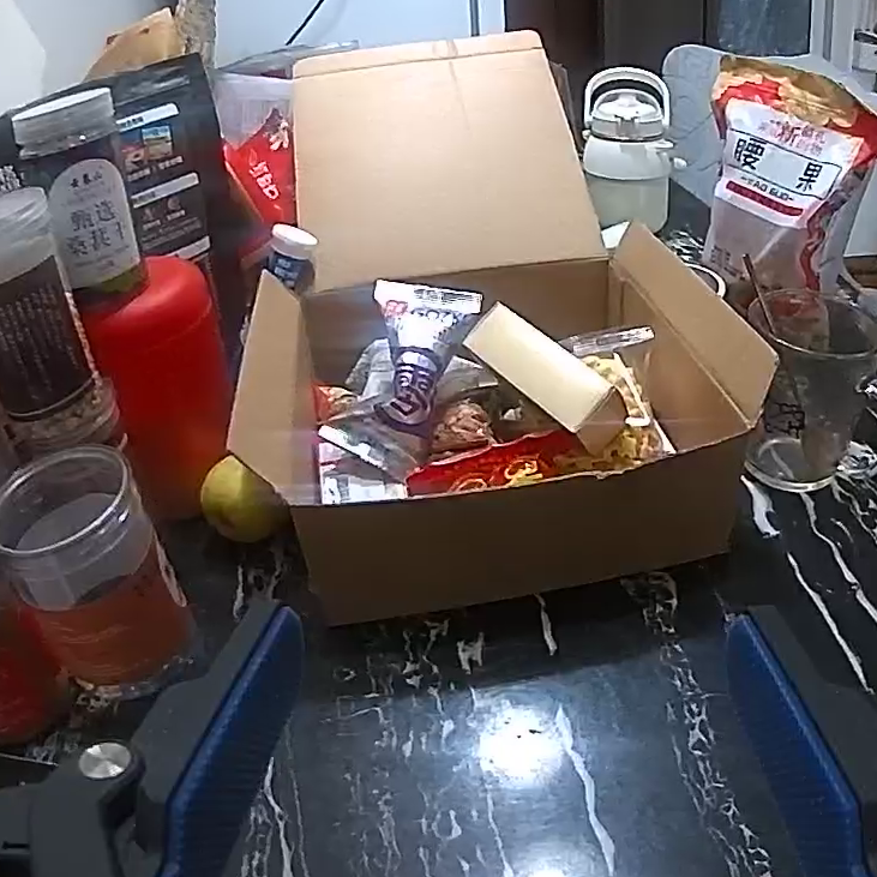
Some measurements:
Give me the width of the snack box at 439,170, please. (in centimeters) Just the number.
27.8
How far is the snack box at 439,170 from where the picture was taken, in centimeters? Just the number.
55.9
